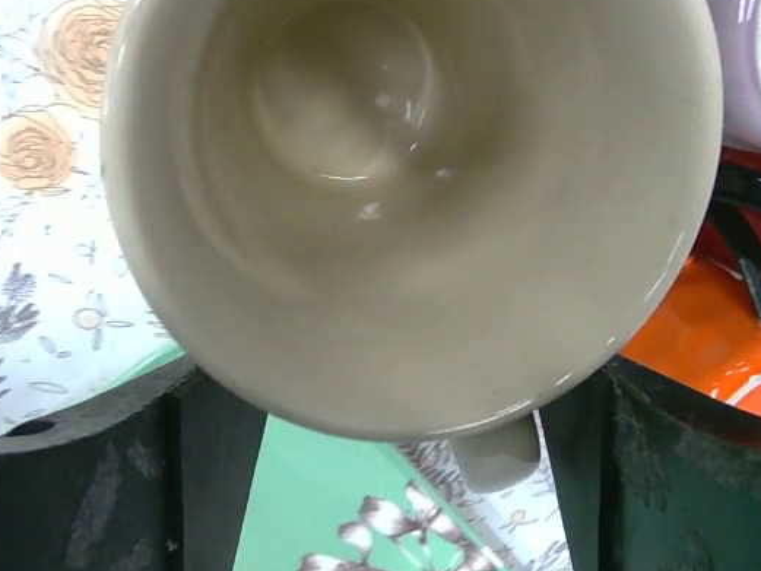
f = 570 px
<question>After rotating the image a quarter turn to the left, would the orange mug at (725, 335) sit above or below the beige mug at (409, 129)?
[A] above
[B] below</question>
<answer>[A]</answer>
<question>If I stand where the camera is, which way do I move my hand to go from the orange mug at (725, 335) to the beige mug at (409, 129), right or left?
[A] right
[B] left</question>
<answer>[B]</answer>
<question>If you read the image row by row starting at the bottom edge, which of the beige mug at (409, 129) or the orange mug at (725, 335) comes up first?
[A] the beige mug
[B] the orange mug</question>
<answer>[B]</answer>
